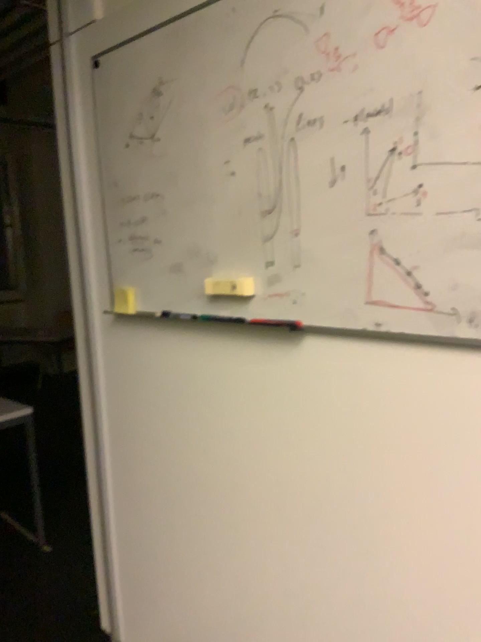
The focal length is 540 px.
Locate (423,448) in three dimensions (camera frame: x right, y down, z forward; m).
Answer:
(0.36, 0.26, 1.05)

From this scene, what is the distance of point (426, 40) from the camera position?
3.06 feet

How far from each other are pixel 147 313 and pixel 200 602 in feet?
2.87

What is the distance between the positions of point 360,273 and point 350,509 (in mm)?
522

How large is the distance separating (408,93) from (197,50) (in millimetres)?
575

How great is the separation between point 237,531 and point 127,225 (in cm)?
91

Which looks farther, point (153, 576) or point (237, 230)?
point (153, 576)

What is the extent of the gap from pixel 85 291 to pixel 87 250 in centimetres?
13

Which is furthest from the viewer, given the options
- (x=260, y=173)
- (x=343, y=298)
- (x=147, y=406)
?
(x=147, y=406)

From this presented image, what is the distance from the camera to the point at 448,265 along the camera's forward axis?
95cm

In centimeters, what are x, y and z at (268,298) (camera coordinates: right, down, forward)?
(7, -4, 124)

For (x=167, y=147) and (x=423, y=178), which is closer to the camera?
(x=423, y=178)

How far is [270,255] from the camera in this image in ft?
4.02

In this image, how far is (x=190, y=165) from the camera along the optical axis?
1.37 metres

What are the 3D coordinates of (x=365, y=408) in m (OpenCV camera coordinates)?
(0.26, 0.20, 1.13)

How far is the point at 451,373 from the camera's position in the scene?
993mm

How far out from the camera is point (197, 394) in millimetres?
1488

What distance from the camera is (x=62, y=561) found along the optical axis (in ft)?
8.47

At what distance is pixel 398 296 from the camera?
1.03 meters

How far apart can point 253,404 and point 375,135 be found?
27.1 inches

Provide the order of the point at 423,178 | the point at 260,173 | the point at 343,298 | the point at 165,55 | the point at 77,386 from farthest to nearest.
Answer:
the point at 77,386 > the point at 165,55 > the point at 260,173 > the point at 343,298 > the point at 423,178

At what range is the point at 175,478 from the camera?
1.60m

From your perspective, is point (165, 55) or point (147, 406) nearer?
point (165, 55)
